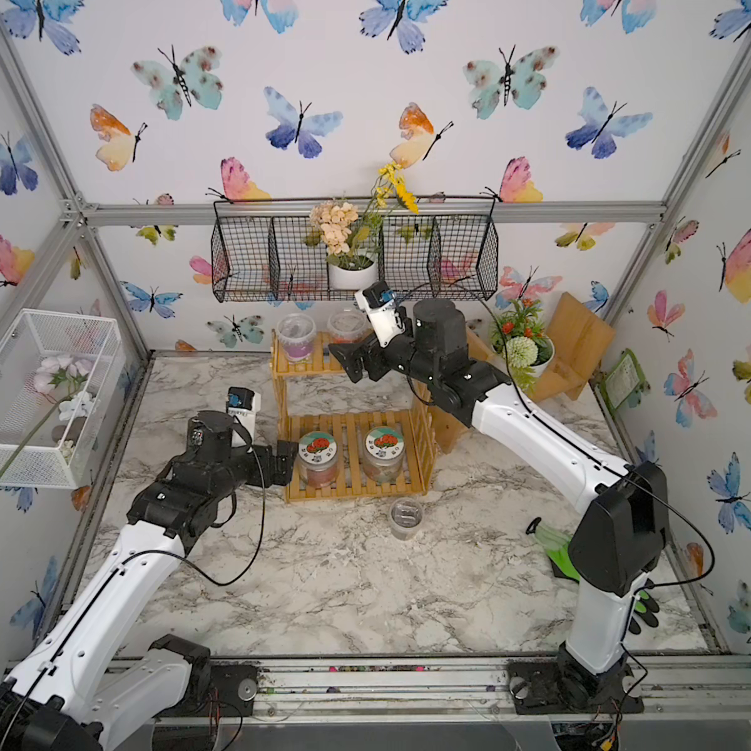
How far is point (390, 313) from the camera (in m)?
0.697
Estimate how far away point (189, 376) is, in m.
1.187
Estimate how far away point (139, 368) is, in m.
1.266
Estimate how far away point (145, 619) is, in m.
0.827
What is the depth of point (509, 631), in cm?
81.6
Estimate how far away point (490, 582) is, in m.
0.868
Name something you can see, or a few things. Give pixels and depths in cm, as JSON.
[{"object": "dark seed plastic jar", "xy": [406, 514], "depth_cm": 88.8}, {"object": "purple seed plastic jar", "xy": [296, 332], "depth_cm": 79.9}, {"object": "white pot peach flowers", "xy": [351, 238], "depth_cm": 87.8}, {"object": "pink artificial flower stem", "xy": [62, 377], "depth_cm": 75.9}, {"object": "bamboo two-tier shelf", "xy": [381, 453], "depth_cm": 91.8}]
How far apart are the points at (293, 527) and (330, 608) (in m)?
0.168
